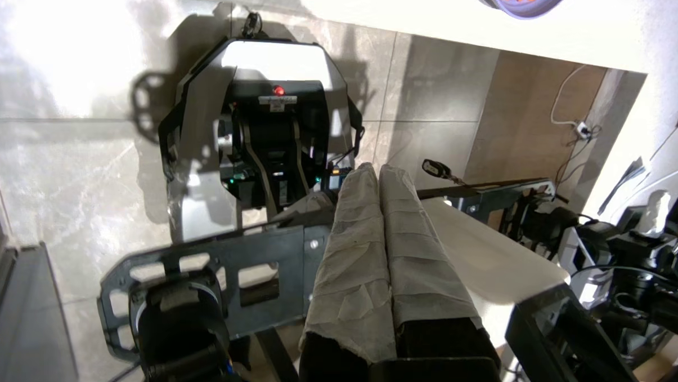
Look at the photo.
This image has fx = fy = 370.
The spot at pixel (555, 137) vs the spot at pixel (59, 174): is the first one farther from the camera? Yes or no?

Yes

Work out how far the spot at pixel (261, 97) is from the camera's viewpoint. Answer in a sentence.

The depth at the spot at pixel (261, 97) is 39 inches.

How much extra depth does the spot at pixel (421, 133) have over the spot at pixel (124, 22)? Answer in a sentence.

The spot at pixel (421, 133) is more remote from the camera than the spot at pixel (124, 22) by 28 inches.

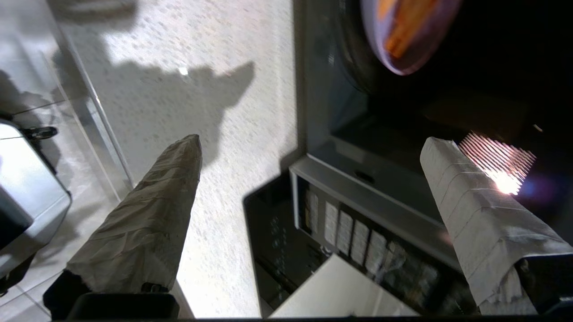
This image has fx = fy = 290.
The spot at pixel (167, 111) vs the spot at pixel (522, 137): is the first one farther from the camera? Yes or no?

No

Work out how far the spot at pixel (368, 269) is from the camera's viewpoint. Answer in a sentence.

The depth at the spot at pixel (368, 269) is 13 inches.

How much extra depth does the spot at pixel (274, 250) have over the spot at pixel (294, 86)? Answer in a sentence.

The spot at pixel (274, 250) is more remote from the camera than the spot at pixel (294, 86) by 4 inches.

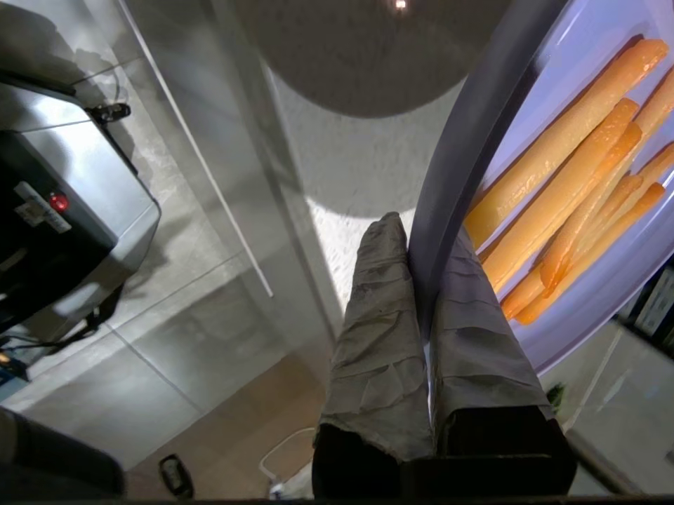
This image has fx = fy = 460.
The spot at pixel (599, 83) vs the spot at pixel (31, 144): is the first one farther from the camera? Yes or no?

No

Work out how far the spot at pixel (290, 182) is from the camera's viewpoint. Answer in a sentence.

The depth at the spot at pixel (290, 182) is 10 inches.

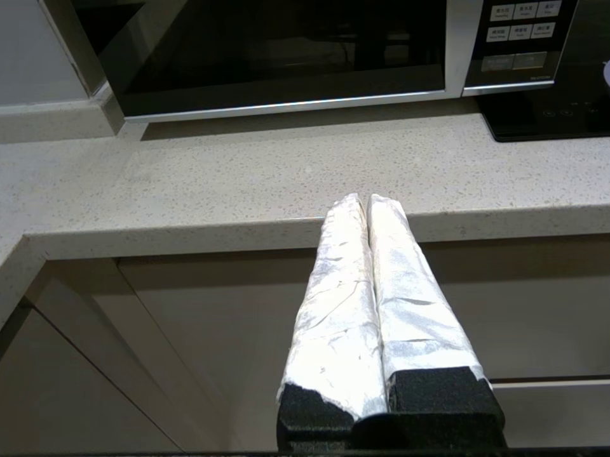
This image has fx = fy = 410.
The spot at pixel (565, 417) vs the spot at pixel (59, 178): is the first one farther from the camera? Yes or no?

Yes

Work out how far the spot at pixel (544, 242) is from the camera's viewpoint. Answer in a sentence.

The depth at the spot at pixel (544, 242) is 15 inches.

